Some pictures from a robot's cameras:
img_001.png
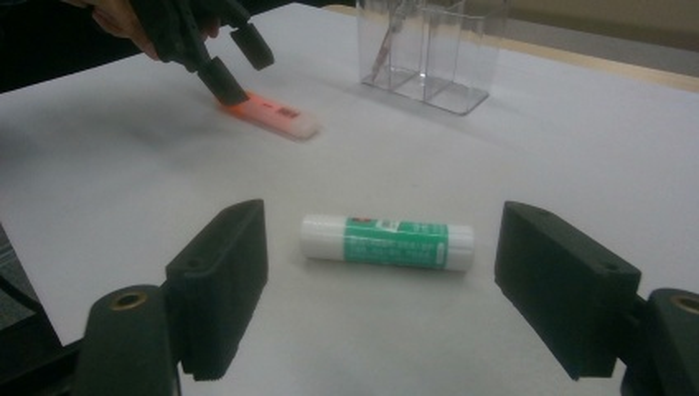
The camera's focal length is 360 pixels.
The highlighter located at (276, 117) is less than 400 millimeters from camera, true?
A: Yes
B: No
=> A: Yes
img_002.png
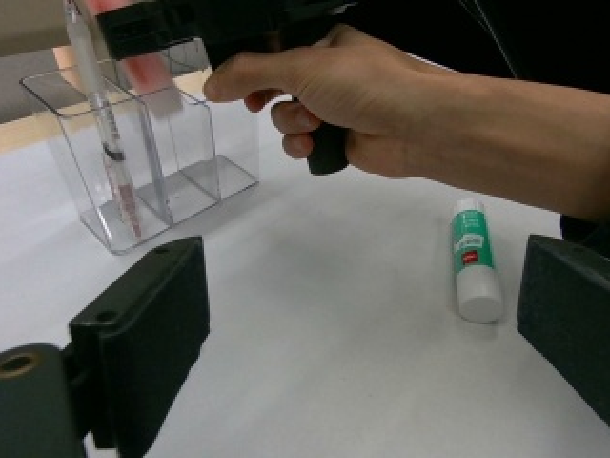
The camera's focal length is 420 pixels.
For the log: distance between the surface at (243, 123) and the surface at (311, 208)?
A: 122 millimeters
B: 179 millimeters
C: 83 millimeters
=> C: 83 millimeters
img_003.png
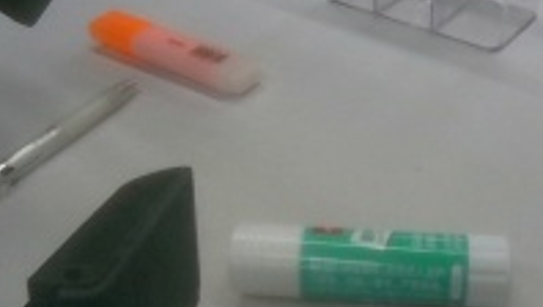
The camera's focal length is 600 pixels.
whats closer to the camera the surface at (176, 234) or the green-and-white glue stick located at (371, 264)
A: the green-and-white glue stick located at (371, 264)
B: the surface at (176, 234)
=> B: the surface at (176, 234)
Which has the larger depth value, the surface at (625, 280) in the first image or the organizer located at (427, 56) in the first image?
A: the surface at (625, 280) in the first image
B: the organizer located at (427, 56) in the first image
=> B: the organizer located at (427, 56) in the first image
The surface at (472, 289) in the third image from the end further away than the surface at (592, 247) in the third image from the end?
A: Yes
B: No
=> A: Yes
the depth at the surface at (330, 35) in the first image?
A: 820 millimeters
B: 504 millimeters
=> B: 504 millimeters
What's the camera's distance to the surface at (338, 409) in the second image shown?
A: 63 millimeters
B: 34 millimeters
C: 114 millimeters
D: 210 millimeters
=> D: 210 millimeters
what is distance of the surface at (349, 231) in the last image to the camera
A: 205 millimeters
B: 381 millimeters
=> A: 205 millimeters
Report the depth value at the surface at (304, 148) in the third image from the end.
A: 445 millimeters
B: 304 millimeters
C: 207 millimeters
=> B: 304 millimeters
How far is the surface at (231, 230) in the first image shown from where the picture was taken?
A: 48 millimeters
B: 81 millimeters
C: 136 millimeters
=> B: 81 millimeters
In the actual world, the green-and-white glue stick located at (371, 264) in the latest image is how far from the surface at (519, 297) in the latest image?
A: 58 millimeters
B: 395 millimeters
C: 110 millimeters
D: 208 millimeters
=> A: 58 millimeters
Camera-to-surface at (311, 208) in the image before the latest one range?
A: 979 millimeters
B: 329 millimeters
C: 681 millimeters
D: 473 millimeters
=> B: 329 millimeters
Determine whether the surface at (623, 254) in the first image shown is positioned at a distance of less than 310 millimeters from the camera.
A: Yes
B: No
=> A: Yes
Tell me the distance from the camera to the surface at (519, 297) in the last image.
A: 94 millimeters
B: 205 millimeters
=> B: 205 millimeters
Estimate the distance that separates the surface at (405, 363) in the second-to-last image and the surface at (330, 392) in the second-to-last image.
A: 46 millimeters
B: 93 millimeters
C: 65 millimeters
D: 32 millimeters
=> A: 46 millimeters
